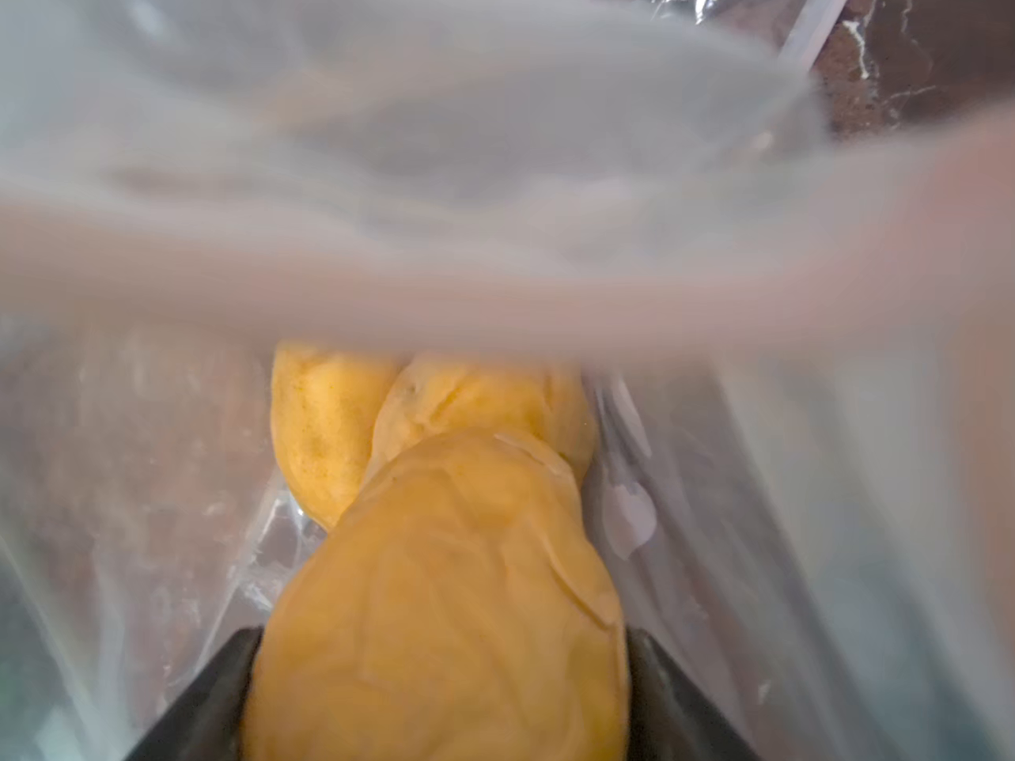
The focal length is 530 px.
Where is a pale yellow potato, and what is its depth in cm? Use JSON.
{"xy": [441, 685], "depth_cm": 6.8}
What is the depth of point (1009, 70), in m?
0.194
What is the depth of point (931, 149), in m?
0.198
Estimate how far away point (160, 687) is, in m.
0.261
